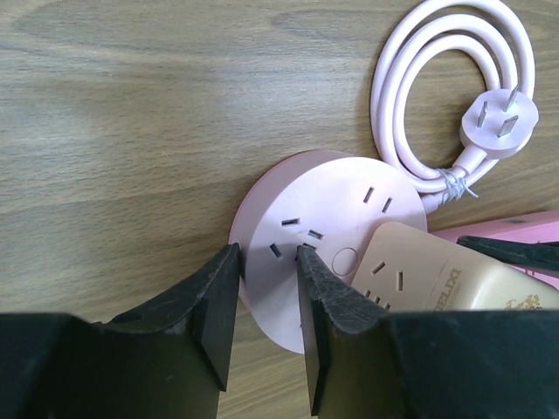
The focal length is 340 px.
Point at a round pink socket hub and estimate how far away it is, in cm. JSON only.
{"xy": [327, 206], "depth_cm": 14.9}
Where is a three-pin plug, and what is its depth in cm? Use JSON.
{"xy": [499, 121], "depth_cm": 19.0}
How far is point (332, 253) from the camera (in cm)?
15.7
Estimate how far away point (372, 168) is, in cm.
15.3
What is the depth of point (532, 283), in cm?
11.8
